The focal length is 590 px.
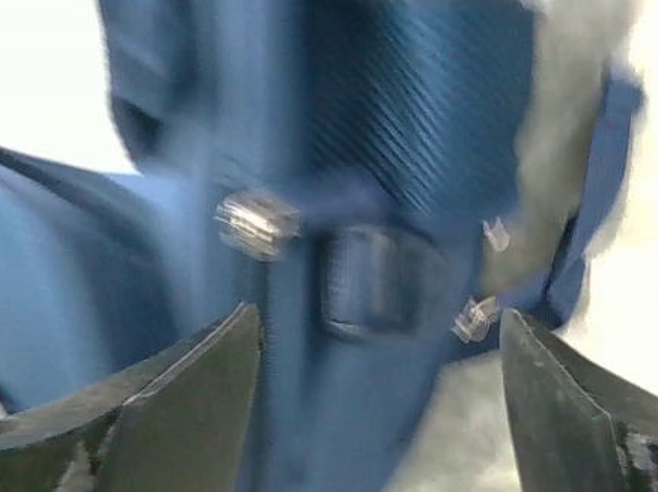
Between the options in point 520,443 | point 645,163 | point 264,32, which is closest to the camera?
point 520,443

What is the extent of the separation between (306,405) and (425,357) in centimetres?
4.3

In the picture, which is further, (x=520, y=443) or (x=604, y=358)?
(x=604, y=358)

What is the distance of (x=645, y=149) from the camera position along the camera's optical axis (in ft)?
0.67

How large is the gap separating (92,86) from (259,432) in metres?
0.11

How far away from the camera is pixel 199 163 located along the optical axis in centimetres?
15.6

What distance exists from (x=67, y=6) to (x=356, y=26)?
73 millimetres

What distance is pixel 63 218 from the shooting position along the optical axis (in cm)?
18.5

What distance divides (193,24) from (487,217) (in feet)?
0.31

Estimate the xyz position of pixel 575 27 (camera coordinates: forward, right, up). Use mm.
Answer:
(214, 93, 83)

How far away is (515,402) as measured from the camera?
0.12 metres

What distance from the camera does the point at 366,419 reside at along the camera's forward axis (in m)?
0.20

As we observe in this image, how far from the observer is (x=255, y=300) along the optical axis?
164 mm

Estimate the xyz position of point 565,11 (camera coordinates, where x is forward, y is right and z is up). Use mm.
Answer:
(216, 90, 89)

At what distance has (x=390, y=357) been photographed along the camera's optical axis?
0.604 ft

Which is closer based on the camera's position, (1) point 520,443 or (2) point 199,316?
(1) point 520,443

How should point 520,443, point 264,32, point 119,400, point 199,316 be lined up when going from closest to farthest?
1. point 119,400
2. point 520,443
3. point 264,32
4. point 199,316

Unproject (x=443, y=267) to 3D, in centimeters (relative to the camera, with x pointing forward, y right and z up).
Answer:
(17.1, 3.4, -0.6)

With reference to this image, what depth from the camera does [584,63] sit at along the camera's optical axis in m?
0.21

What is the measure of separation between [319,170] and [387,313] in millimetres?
46

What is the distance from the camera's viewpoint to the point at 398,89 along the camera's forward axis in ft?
0.51

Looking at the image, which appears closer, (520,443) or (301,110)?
(520,443)
